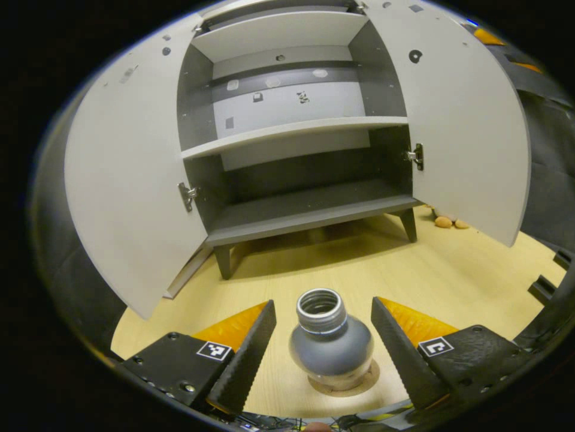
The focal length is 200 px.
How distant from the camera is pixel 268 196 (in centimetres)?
54.6

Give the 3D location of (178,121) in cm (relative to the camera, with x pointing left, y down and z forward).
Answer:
(23.1, -21.0, 29.6)

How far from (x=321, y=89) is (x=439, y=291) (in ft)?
2.20

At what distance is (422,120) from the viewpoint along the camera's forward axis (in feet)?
0.74

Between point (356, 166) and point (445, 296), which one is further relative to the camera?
point (356, 166)

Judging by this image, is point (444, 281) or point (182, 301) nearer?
point (444, 281)

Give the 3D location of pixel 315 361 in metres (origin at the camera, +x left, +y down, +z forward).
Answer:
(-0.012, 0.109, 0.092)

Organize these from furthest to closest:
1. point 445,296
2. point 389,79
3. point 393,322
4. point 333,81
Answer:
1. point 333,81
2. point 389,79
3. point 445,296
4. point 393,322

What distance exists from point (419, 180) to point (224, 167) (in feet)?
1.67

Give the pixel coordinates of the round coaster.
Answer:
(371, 378)

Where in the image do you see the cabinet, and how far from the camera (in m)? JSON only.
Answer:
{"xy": [300, 204], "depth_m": 0.421}

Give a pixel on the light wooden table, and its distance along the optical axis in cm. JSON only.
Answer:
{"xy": [456, 282], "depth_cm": 21.8}

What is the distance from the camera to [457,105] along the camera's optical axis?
13.9 centimetres

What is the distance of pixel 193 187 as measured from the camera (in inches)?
13.43

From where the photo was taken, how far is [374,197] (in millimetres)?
365

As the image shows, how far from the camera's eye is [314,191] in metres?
0.49

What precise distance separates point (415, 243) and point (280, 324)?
0.35 meters

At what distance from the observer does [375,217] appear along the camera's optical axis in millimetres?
517

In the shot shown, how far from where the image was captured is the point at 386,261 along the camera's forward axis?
341 mm
